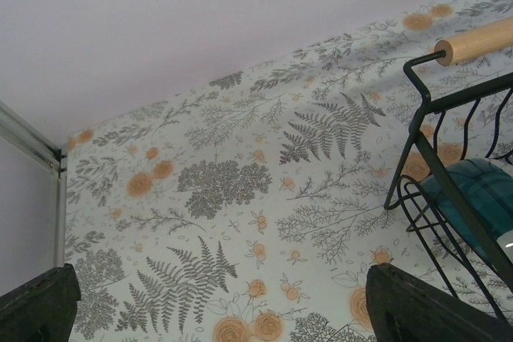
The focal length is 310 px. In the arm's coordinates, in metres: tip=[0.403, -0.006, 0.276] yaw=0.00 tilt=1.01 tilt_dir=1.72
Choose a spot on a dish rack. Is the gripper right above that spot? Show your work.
Dish rack: pixel (467, 45)
Spot straight below the gripper: (279, 336)
Error right in the image ≈ 0.148 m
Error up in the image ≈ 0.149 m
Image right, in the arm's axes = (cos(yaw), sin(yaw)) = (cos(0.00), sin(0.00)) = (1.000, 0.000)
Image up, in the arm's axes = (-sin(yaw), cos(yaw)) = (0.000, 1.000)
Move = error right × image right + error up × image up = 0.148 × (1.000, 0.000) + 0.149 × (0.000, 1.000) = (0.148, 0.149) m
Target = tip + move = (0.403, -0.006) + (0.148, 0.149) = (0.551, 0.143) m
Length of the move = √(0.148² + 0.149²) = 0.210 m
Lined up (within 0.02 m)? 0.210 ≥ 0.02, so no
